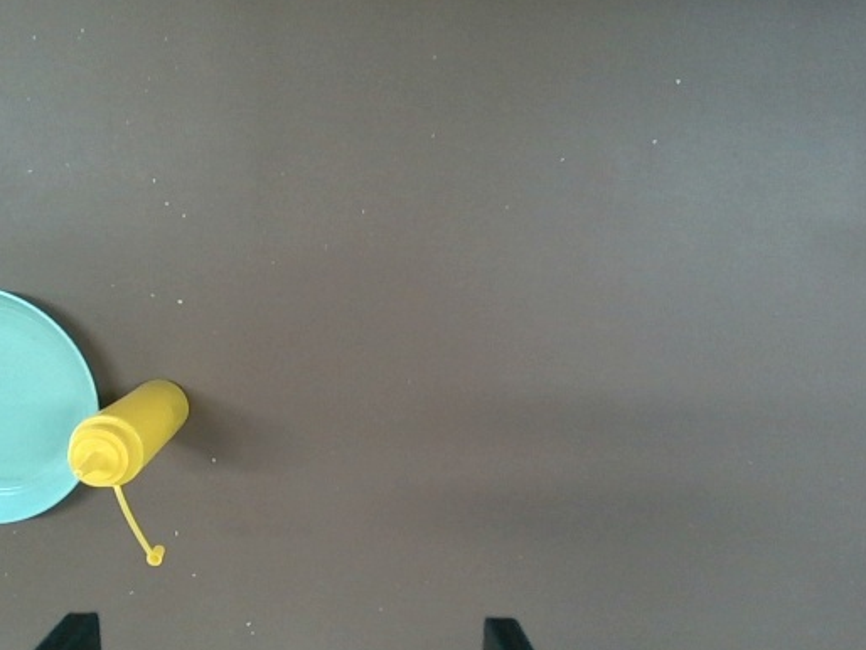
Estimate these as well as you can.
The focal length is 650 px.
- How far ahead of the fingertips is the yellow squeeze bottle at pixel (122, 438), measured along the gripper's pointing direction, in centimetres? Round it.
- Around 24 cm to go.
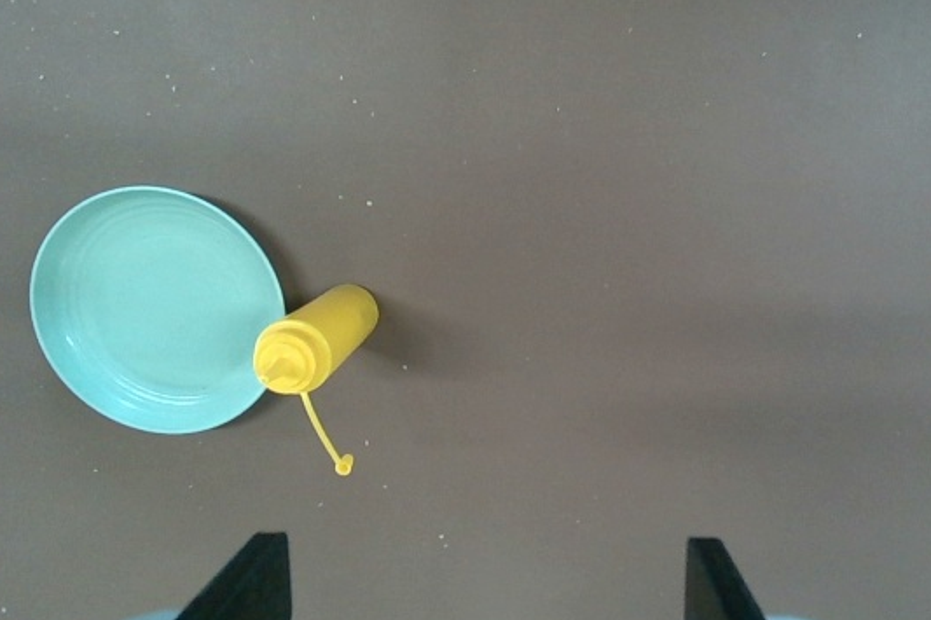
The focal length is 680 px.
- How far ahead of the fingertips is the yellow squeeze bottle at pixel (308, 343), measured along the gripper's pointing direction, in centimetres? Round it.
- Around 25 cm to go.
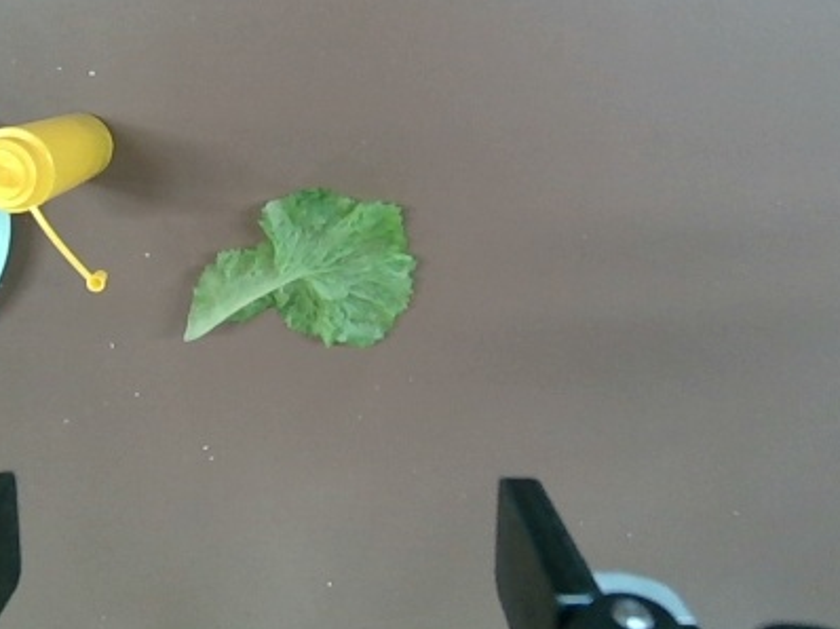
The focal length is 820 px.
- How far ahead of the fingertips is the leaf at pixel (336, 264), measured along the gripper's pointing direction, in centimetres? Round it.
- Around 42 cm to go.
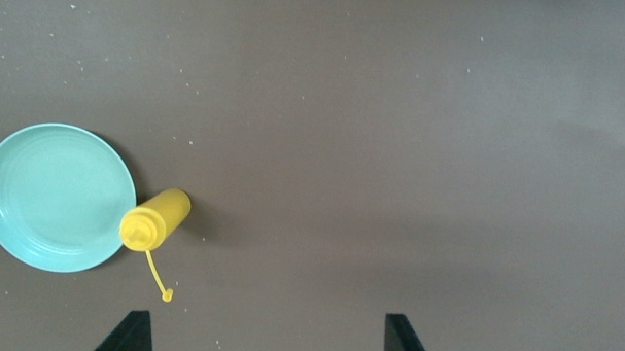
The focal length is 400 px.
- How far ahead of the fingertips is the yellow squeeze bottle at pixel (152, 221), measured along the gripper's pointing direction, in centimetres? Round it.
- Around 25 cm to go.
